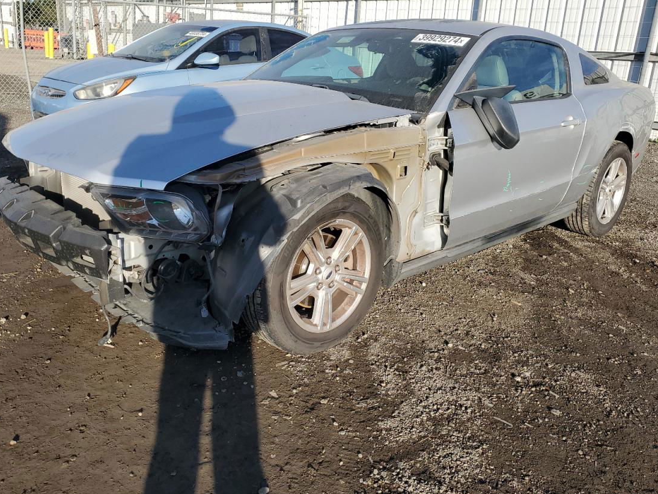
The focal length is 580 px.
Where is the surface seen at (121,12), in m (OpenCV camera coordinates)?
(-8.55, -9.67, 23.48)

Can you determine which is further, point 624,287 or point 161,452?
point 624,287

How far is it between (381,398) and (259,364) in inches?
26.1

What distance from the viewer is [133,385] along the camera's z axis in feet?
9.24

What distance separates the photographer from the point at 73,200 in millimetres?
3065

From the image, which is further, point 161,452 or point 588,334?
point 588,334

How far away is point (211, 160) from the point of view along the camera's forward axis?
246cm

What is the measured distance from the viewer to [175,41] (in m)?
7.92

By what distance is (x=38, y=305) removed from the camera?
11.5 feet

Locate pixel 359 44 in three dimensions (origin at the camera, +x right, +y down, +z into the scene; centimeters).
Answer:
(22, -146, 413)

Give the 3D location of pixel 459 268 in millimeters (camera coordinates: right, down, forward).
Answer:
(1016, 162, 4521)

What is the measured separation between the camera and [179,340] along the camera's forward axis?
8.92 ft

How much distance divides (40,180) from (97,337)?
0.94 metres

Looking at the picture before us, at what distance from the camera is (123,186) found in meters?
2.48

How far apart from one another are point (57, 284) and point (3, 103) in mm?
9029

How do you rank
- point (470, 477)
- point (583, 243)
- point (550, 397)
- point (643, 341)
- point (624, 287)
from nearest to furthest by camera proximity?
point (470, 477) → point (550, 397) → point (643, 341) → point (624, 287) → point (583, 243)

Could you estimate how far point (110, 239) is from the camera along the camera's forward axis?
260 centimetres

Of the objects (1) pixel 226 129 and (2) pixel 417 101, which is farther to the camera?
(2) pixel 417 101

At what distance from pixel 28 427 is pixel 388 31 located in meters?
3.32

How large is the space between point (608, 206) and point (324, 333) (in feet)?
11.3

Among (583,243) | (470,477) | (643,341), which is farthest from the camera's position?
(583,243)

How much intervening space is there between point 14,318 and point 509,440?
2.78m

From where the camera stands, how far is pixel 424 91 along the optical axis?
3.53m
